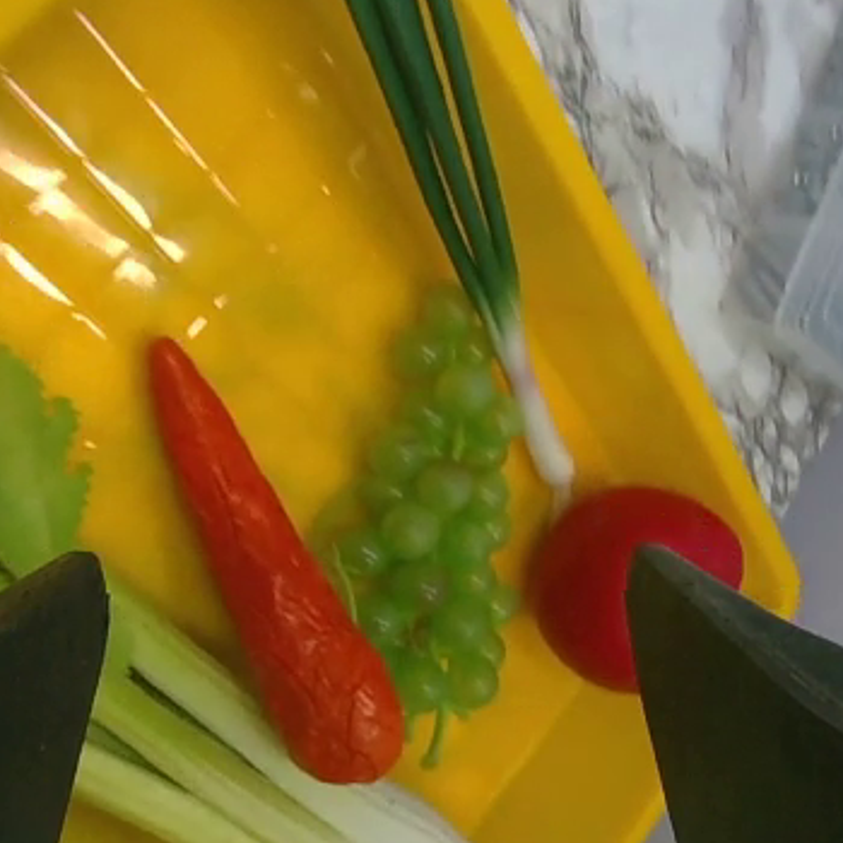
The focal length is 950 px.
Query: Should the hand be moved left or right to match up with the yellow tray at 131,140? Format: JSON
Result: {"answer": "left"}
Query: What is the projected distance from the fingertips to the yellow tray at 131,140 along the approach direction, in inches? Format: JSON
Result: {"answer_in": 6}
